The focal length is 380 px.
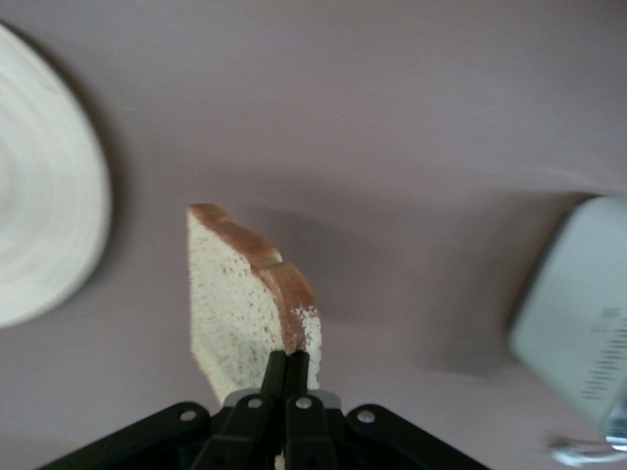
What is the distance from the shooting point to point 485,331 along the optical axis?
0.535m

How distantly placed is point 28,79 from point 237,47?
0.583 feet

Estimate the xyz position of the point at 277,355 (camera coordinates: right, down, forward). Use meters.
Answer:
(-0.015, 0.047, 0.151)

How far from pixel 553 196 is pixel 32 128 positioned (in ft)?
1.882

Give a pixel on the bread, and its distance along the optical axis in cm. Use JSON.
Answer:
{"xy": [250, 305], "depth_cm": 17.0}

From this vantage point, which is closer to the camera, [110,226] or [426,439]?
[426,439]

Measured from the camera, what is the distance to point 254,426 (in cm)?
10.6

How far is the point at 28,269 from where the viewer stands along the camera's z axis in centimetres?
37.6

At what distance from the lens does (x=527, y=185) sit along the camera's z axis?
46.4 cm

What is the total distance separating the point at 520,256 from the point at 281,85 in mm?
375

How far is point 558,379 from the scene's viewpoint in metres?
0.451

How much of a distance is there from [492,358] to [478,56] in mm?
414

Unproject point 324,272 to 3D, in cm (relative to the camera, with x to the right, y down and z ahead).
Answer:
(1.0, 4.3, 45.6)

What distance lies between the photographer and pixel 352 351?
0.504 metres

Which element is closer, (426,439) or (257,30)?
(426,439)

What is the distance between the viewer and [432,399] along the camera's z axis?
1.851 feet

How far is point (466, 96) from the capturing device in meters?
0.411

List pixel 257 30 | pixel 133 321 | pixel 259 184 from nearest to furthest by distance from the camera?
pixel 257 30 → pixel 259 184 → pixel 133 321
